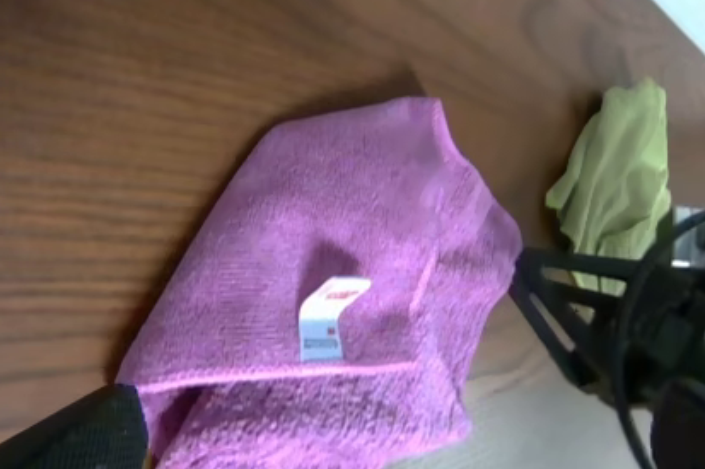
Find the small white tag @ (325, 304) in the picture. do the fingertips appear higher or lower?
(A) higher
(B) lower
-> (B)
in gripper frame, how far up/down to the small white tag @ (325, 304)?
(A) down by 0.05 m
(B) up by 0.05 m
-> (A)
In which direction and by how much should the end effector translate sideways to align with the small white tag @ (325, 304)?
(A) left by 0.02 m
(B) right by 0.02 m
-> (A)
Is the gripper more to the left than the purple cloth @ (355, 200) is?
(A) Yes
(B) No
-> (B)
